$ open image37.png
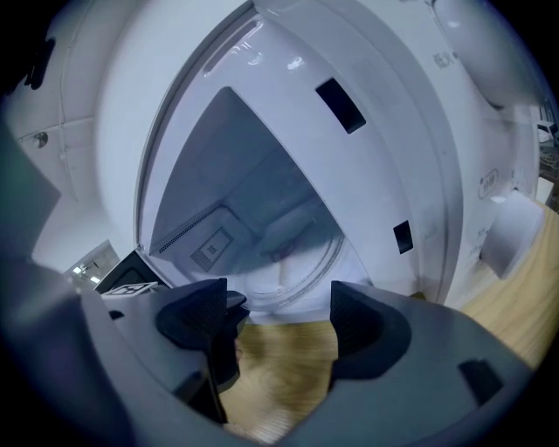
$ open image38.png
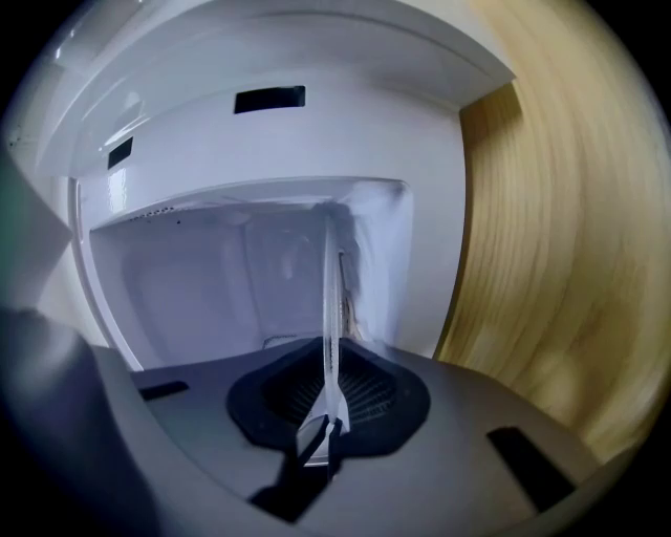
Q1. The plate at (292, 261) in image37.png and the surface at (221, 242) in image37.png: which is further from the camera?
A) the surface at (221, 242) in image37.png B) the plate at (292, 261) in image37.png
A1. A)

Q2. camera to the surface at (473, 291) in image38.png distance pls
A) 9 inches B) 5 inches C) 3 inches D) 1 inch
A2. C)

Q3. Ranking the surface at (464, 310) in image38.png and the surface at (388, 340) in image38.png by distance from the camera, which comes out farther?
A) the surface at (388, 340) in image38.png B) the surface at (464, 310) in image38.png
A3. A)

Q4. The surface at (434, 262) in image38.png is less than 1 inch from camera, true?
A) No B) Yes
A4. A)

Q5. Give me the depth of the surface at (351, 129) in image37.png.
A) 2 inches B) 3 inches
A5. A)

